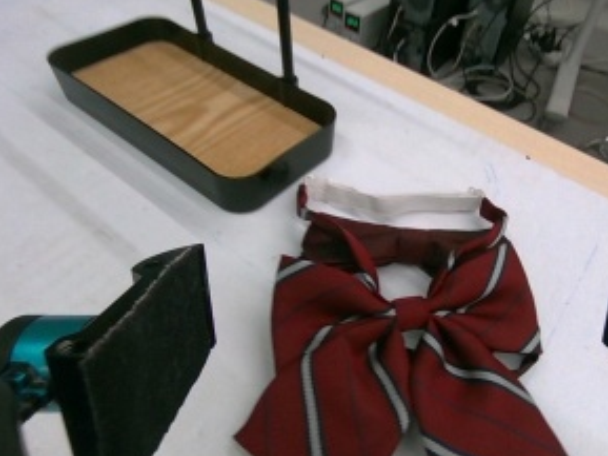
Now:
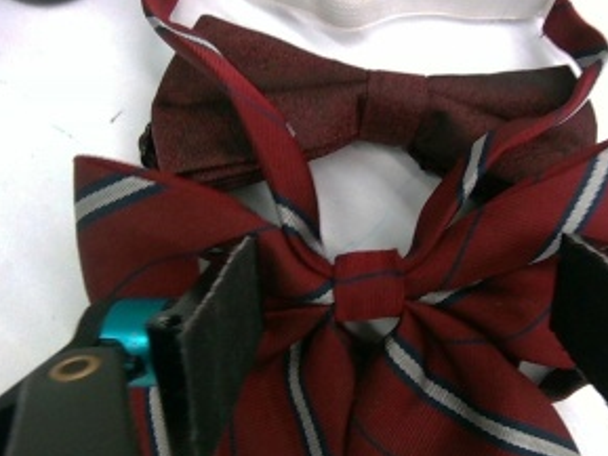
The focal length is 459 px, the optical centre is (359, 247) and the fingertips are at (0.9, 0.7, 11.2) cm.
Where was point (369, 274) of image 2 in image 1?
[410, 302]
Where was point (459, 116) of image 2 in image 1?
[444, 244]
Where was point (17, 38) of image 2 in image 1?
[229, 226]
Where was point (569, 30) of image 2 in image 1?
[489, 210]
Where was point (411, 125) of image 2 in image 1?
[421, 250]
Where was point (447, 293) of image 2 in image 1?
[447, 311]
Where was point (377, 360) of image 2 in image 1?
[417, 352]
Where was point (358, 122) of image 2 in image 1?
[397, 248]
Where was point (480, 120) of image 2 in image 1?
[453, 245]
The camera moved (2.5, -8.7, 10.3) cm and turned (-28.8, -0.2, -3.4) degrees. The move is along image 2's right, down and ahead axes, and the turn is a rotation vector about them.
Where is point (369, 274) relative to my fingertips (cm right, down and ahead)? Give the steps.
In image 1: (410, 302)
Lens distortion: small
Without the rotation = (410, 302) rotated by (28.8, 0.2, 3.4) degrees = (419, 65)
Shift in y = 65 − 274 = -209 px
Pixels from centre = 65 − 247 = -182 px
Depth = (focal length × move down − pixels from centre × move ahead) ÷ shift = (459 × (-8.7) − (-182) × 10.3) ÷ (-209) = (-3993.3 − (-1874.6)) ÷ (-209) = -2118.7 ÷ (-209) = 10.1 cm
Right of the camera = (x − centre x) × depth ÷ focal length = (369 − 359) × 10.1 ÷ 459 = 0.2 cm
Down from the camera = (y − centre y) × depth ÷ focal length = (274 − 247) × 10.1 ÷ 459 = 0.6 cm
Offset = (right, down, depth) − fingertips = (0.2, 0.6, 10.1) − (0.9, 0.7, 11.2) = (-0.7, -0.1, -1.1) cm
Between the fingers? yes
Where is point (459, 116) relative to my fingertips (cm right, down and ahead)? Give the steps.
In image 1: (444, 244)
Lens distortion: small
Without the rotation = (444, 244) rotated by (28.8, 0.2, 3.4) degrees = (466, -3)
Shift in y = -3 − 116 = -119 px
Pixels from centre = -3 − 247 = -250 px
Depth = (focal length × move down − pixels from centre × move ahead) ÷ shift = (459 × (-8.7) − (-250) × 10.3) ÷ (-119) = (-3993.3 − (-2575)) ÷ (-119) = -1418.3 ÷ (-119) = 11.9 cm
Right of the camera = (x − centre x) × depth ÷ focal length = (459 − 359) × 11.9 ÷ 459 = 2.6 cm
Down from the camera = (y − centre y) × depth ÷ focal length = (116 − 247) × 11.9 ÷ 459 = -3.4 cm
Offset = (right, down, depth) − fingertips = (2.6, -3.4, 11.9) − (0.9, 0.7, 11.2) = (1.7, -4.1, 0.7) cm
Between the fingers? no
